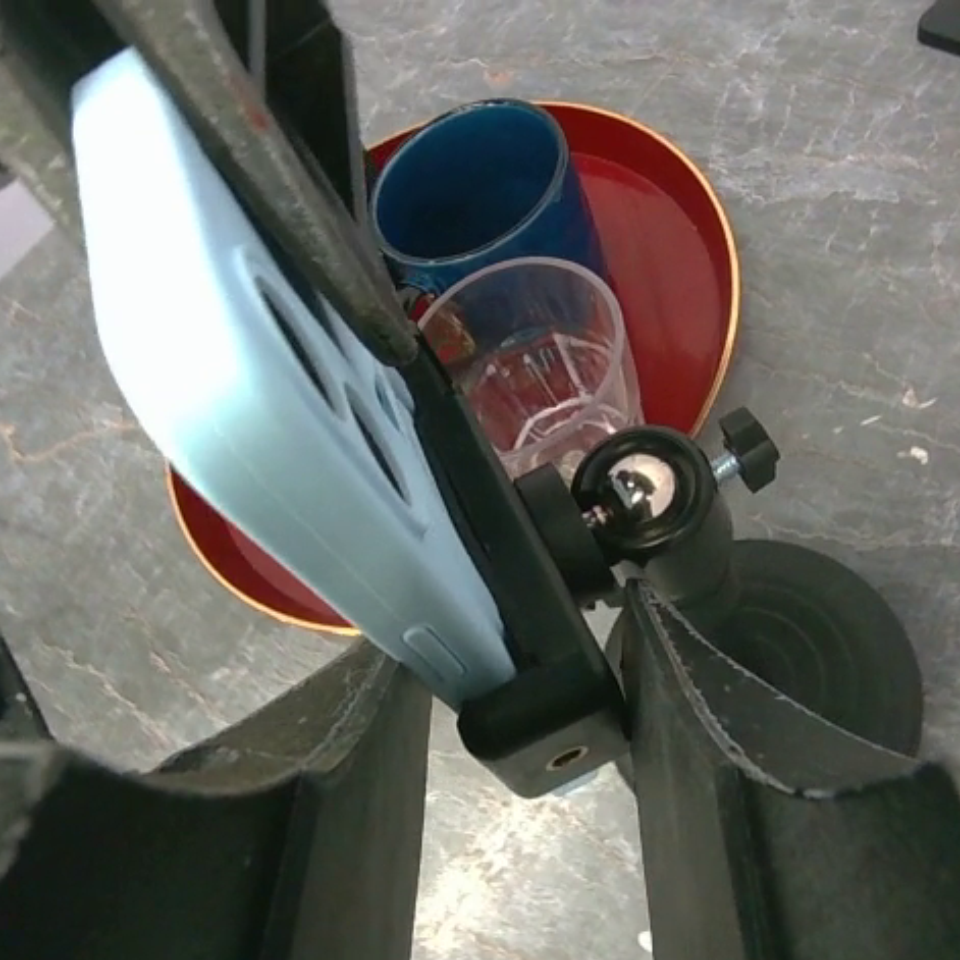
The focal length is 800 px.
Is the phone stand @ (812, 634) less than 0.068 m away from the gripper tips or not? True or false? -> false
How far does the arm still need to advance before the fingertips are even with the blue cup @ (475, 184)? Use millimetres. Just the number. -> 273
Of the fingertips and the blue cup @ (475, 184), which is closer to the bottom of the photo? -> the fingertips
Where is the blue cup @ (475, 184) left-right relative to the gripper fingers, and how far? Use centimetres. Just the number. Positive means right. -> -2.8
